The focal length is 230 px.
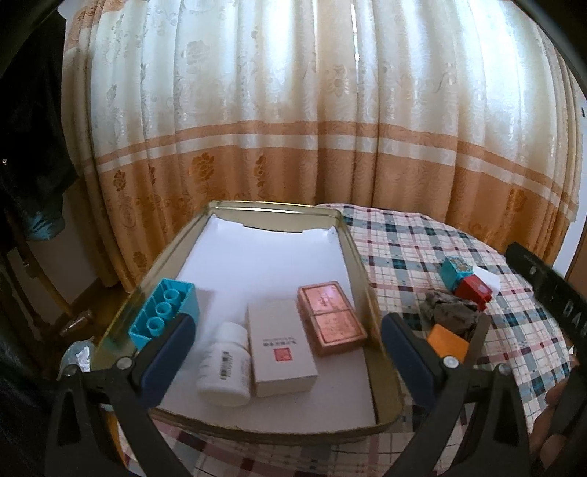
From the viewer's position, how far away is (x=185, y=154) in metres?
0.52

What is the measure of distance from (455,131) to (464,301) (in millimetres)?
363

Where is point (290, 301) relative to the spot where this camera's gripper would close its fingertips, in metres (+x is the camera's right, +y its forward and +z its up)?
(0.003, 0.058, -0.008)

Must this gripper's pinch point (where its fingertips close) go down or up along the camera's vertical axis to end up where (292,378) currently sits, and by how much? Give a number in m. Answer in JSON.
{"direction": "down", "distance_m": 0.047}

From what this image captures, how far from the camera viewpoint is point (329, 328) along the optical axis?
0.570 feet

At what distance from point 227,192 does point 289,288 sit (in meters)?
0.49

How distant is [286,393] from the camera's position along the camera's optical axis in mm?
138

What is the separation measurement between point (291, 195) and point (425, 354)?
1.742 ft

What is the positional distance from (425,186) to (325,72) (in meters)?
0.34

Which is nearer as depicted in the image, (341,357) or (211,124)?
(341,357)

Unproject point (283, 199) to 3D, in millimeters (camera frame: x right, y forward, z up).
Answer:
(-9, 589, 138)

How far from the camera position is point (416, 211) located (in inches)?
17.92

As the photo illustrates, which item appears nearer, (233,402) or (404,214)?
(233,402)

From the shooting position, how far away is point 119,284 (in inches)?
40.96

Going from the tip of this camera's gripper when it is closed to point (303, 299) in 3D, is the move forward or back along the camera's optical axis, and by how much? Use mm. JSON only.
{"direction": "forward", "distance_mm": 73}

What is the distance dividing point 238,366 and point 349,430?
0.250 feet

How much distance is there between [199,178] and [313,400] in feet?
1.96

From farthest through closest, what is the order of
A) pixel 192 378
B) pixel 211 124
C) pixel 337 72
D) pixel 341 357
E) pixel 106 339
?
1. pixel 211 124
2. pixel 337 72
3. pixel 341 357
4. pixel 192 378
5. pixel 106 339

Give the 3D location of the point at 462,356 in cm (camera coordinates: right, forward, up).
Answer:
(13.6, 12.0, -8.2)

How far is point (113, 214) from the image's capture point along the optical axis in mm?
694

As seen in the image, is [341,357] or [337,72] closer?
[341,357]

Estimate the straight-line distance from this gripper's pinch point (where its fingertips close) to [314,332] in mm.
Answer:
58

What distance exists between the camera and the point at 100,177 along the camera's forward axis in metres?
0.62

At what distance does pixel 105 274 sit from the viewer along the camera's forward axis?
3.121 ft

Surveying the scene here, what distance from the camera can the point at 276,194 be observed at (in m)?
0.58

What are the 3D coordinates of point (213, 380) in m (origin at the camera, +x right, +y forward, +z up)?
(-0.044, 0.113, -0.077)

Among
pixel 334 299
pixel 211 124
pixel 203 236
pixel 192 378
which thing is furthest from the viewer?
pixel 211 124
